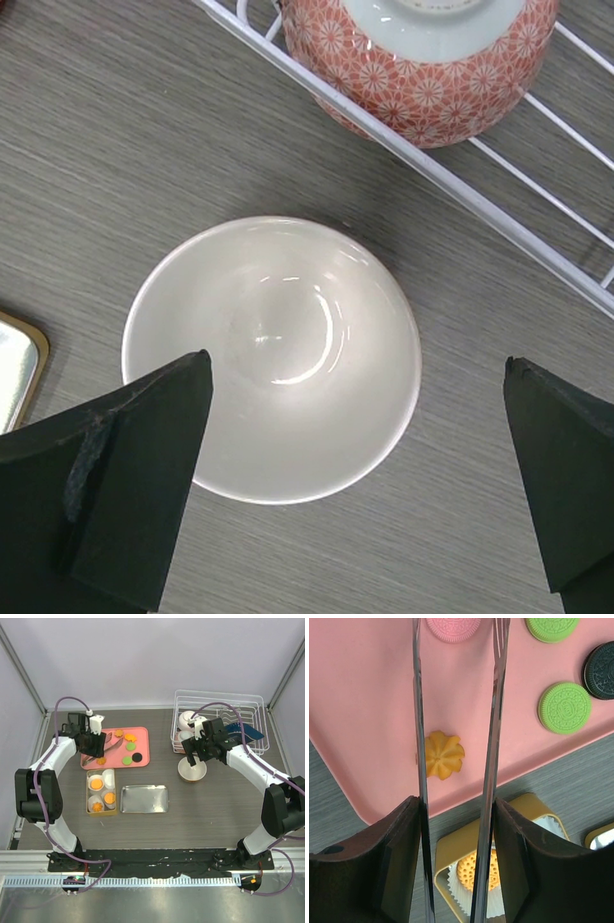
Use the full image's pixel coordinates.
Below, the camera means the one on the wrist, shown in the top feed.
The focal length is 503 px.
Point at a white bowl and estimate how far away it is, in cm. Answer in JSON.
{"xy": [273, 333], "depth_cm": 24.9}
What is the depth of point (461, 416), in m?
0.270
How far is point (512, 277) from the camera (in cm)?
25.8
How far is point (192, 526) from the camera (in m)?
0.274
